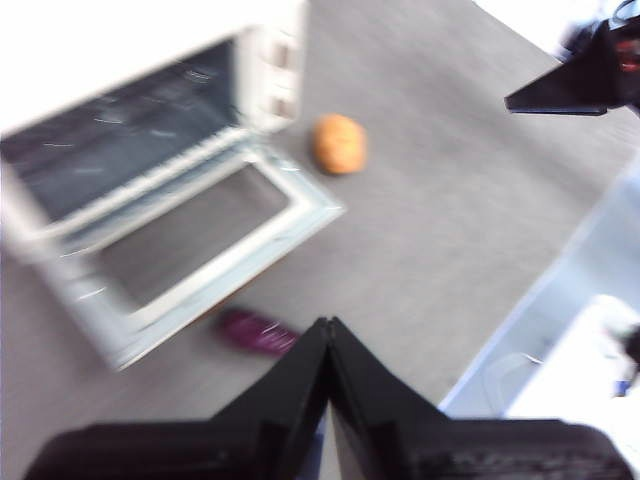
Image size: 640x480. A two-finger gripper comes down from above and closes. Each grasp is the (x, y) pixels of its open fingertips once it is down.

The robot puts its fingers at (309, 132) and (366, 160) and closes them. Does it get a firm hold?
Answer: Yes

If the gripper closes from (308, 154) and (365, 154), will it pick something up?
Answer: Yes

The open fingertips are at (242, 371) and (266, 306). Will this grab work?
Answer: Yes

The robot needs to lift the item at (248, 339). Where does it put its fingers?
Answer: [[243, 364], [265, 313]]

